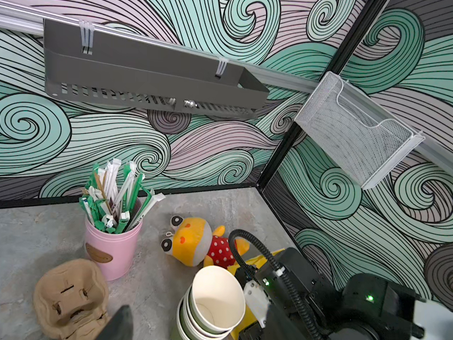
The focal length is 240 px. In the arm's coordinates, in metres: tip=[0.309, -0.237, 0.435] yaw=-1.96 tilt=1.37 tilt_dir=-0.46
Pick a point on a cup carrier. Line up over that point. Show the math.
Cup carrier: pixel (70, 301)
Where the gripper would land: below the picture
Offset right in the picture ≈ -0.114 m
Offset up in the picture ≈ 0.167 m
Picture right, in the arm's axes = (cos(yaw), sin(yaw)) = (cos(-1.96), sin(-1.96)) = (-0.379, -0.925)
Picture up, in the arm's axes = (-sin(yaw), cos(yaw)) = (0.925, -0.379)
Move = offset right × picture right + offset up × picture up = -0.114 × (-0.379, -0.925) + 0.167 × (0.925, -0.379) = (0.198, 0.042) m
Goal = tip + move = (0.309, -0.237) + (0.198, 0.042) = (0.507, -0.195) m
Distance to move = √(0.198² + 0.042²) = 0.202 m
Lined up to begin with (within 0.02 m)? 0.202 ≥ 0.02, so no
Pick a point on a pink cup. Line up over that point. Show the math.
Pink cup: pixel (113, 249)
Where the gripper would land: below the picture
Offset right in the picture ≈ -0.060 m
Offset up in the picture ≈ 0.226 m
Picture right, in the arm's axes = (cos(yaw), sin(yaw)) = (cos(-1.96), sin(-1.96)) = (-0.379, -0.925)
Picture up, in the arm's axes = (-sin(yaw), cos(yaw)) = (0.925, -0.379)
Move = offset right × picture right + offset up × picture up = -0.060 × (-0.379, -0.925) + 0.226 × (0.925, -0.379) = (0.232, -0.030) m
Goal = tip + move = (0.309, -0.237) + (0.232, -0.030) = (0.541, -0.267) m
Distance to move = √(0.232² + (-0.030)²) = 0.234 m
Lined up to begin with (within 0.02 m)? 0.234 ≥ 0.02, so no
